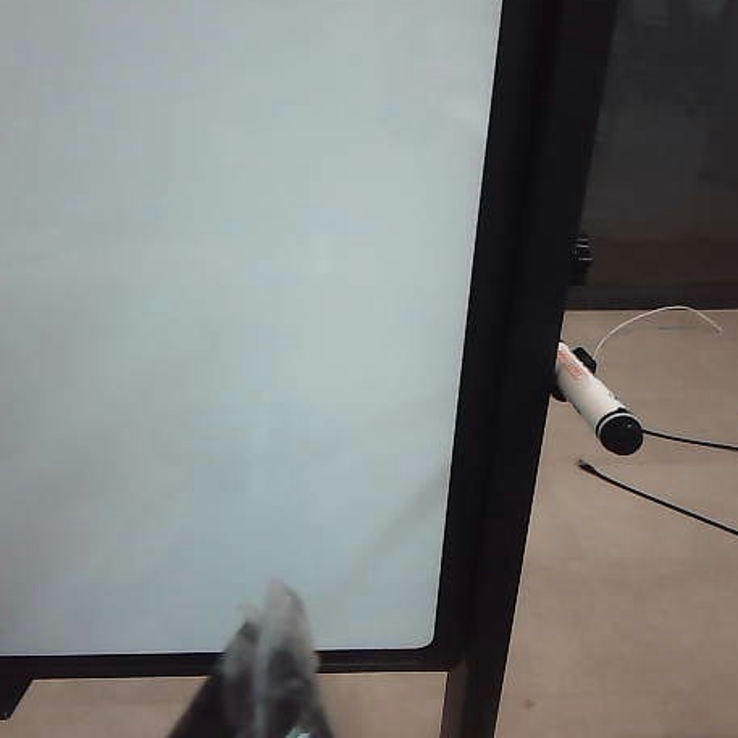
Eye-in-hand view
The gripper's remaining advance to be level with the whiteboard near (146,213) is 21 cm.
The lateral correction needed for the whiteboard near (146,213) is to the left.
